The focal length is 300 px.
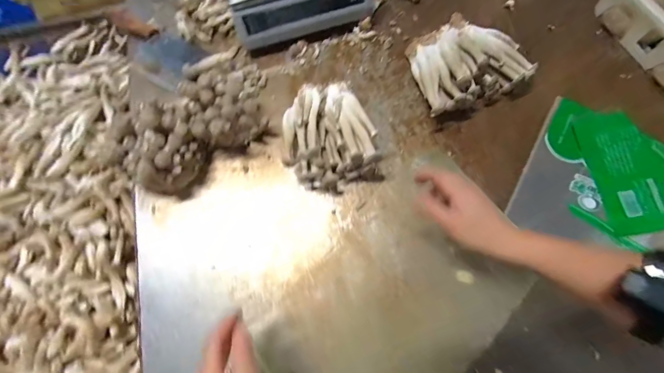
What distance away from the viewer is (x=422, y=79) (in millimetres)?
530

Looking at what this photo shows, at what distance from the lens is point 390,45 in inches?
23.75

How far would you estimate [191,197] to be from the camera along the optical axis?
0.536 meters

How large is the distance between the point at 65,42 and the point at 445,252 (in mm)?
1073

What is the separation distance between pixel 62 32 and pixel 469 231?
1.158 meters

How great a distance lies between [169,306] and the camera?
1.576 ft

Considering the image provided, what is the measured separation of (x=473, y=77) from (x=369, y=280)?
1.246 feet

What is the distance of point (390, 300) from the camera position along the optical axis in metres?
0.473

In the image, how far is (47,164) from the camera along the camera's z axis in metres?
0.614

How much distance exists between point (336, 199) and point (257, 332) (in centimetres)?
24.0

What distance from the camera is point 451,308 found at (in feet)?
1.528

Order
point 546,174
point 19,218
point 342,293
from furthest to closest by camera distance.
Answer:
1. point 19,218
2. point 546,174
3. point 342,293

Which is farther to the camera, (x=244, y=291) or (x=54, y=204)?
(x=54, y=204)

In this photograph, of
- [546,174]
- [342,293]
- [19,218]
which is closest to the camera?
[342,293]

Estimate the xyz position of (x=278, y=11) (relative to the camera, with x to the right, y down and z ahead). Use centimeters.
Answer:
(-9.7, -31.7, 54.9)

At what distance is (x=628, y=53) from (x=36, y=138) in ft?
3.932

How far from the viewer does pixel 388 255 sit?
0.488 metres

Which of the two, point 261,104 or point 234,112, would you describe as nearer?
point 234,112

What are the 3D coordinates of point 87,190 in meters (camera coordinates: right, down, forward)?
(-0.499, 0.009, 0.619)

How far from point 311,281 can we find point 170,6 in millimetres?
657

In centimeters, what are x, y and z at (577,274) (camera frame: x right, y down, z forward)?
(25.3, 9.1, 31.3)

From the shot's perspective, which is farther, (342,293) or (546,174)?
(546,174)

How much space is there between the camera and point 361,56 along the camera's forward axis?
23.54 inches
